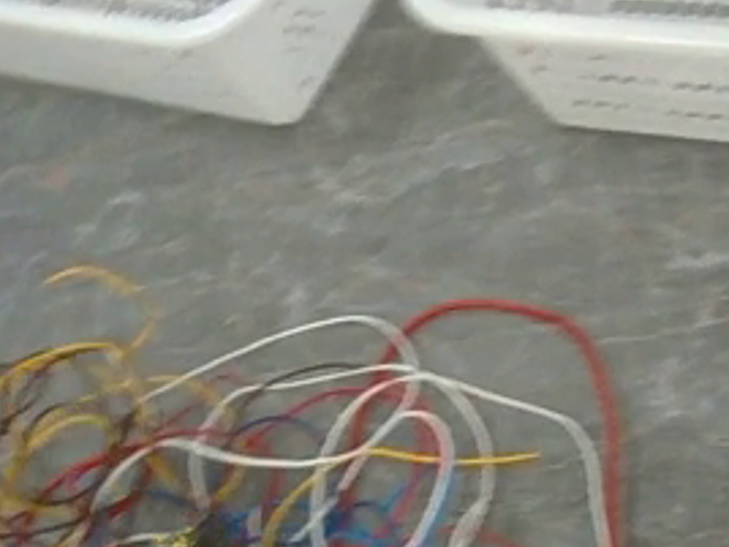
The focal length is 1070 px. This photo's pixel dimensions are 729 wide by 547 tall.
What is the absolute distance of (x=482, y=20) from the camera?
16.59 inches

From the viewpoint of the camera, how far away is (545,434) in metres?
0.43

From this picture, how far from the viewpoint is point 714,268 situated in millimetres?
443

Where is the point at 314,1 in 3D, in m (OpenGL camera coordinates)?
(-0.021, 0.129, -0.539)

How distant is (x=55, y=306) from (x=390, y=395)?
0.20m

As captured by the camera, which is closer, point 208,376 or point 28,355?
point 208,376

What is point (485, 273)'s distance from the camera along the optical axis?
0.49 metres

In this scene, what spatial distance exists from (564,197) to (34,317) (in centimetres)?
28.0

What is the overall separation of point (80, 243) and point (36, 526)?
16.1cm

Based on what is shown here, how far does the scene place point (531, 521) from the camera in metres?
0.41

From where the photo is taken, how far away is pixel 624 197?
481 mm

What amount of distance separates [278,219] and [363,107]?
7.6 centimetres

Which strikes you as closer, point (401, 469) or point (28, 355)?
point (401, 469)

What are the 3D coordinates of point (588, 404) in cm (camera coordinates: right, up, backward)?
(9.3, -5.4, -42.9)

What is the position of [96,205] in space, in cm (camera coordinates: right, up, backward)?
(-14.1, 3.4, -61.0)

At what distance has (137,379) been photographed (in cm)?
53.0

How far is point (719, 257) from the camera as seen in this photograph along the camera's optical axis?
44.4cm

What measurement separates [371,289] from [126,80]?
190 mm

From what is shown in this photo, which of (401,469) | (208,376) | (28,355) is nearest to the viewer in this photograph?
(401,469)

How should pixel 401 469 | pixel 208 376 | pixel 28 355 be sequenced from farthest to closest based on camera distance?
pixel 28 355, pixel 208 376, pixel 401 469

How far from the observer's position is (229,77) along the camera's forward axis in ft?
1.74

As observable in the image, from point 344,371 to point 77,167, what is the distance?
0.23 metres
